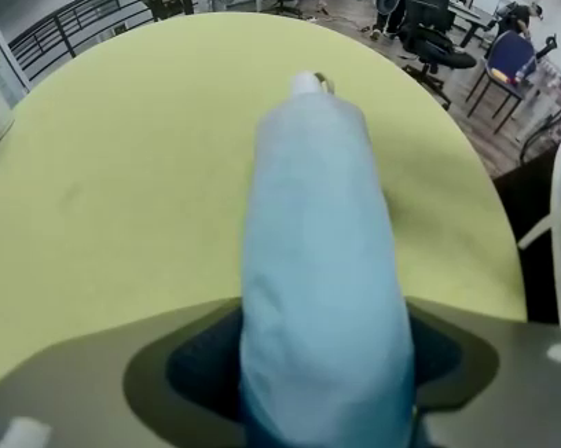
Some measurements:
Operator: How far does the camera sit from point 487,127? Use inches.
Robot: 45.0 inches
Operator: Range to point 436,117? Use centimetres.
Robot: 18.4 centimetres
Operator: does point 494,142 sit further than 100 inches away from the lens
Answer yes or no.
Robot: No
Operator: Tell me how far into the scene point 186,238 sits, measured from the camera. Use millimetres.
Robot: 135 millimetres
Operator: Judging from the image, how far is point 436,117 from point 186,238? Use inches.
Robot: 11.2 inches
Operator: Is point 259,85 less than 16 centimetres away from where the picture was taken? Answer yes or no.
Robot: No
